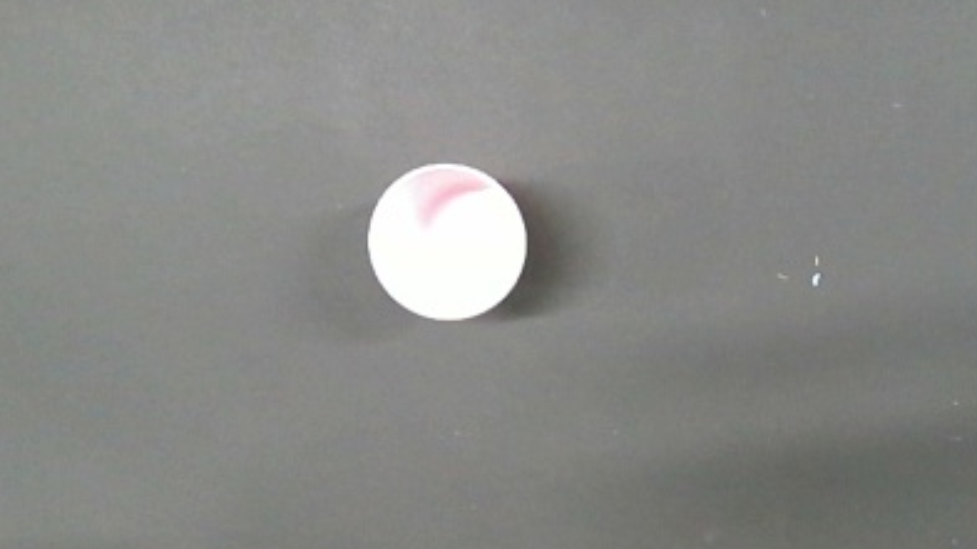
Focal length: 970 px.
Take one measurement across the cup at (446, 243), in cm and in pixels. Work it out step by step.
True size ~ 7.9 cm
Opposite edges: (366, 243), (528, 243)
Apparent size = 528 - 366 = 162 px
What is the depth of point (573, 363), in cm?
55.8
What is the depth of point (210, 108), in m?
0.532
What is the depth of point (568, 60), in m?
0.521
